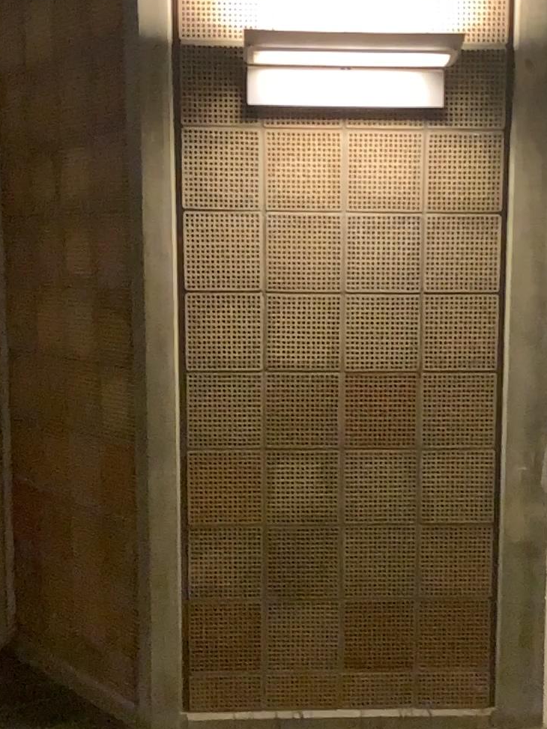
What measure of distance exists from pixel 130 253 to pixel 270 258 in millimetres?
449

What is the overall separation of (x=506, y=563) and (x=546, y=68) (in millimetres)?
1576

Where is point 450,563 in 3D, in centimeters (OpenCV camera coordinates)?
(58, 65, 388)

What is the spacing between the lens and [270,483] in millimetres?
3857

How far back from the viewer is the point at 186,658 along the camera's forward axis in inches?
154

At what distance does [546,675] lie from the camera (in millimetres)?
3867

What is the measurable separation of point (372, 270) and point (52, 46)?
4.79 ft

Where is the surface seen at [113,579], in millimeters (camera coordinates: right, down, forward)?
(-545, 734, 4075)

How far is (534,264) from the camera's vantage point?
148 inches

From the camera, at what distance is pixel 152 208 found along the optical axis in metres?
3.75

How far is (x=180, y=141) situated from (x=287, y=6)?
0.52 meters

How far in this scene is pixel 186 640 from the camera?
3.90m

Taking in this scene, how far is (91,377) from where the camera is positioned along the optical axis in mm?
4188

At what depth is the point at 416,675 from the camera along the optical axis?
3.93 meters

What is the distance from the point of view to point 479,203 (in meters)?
3.78

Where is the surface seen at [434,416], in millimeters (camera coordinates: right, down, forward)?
(519, 168, 3838)
